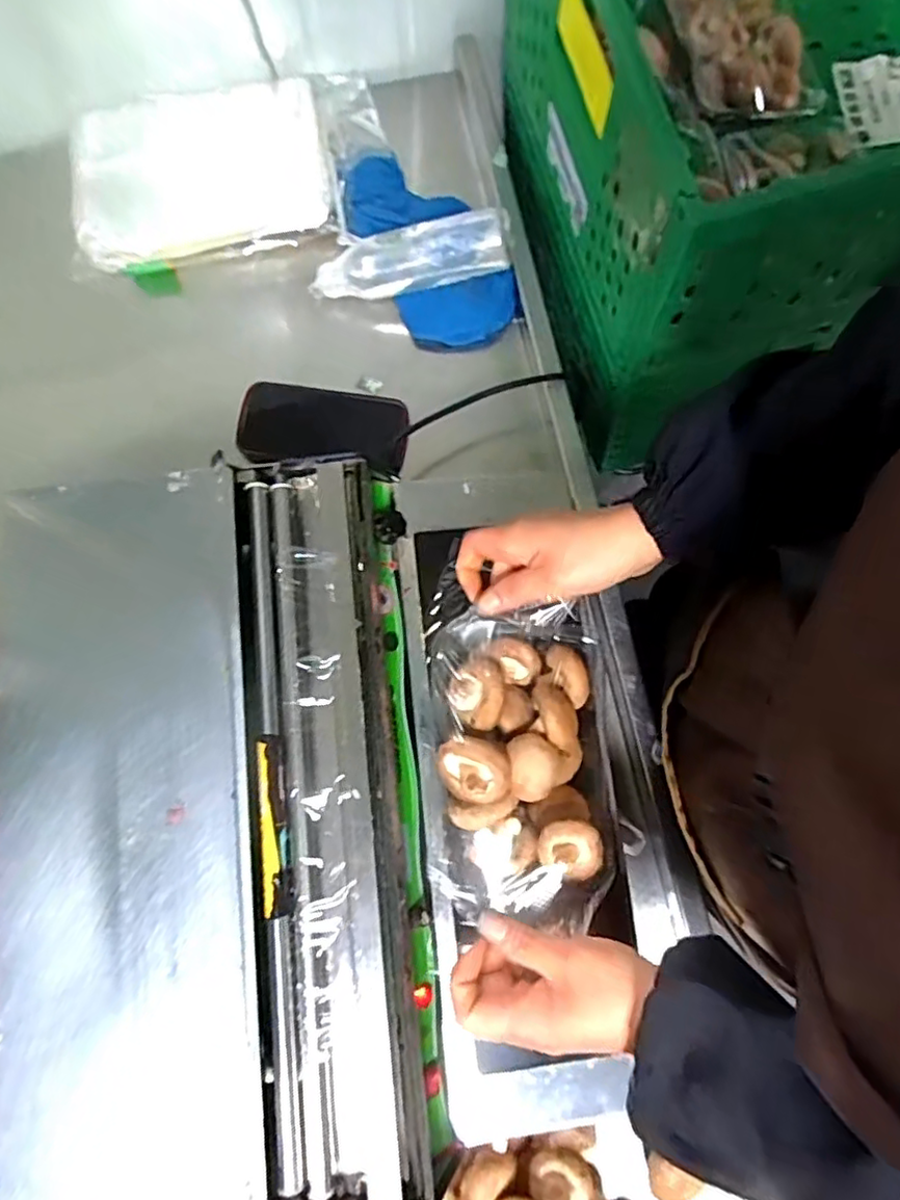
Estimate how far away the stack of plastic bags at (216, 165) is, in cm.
70.8
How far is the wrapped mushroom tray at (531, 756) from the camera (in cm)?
44.8
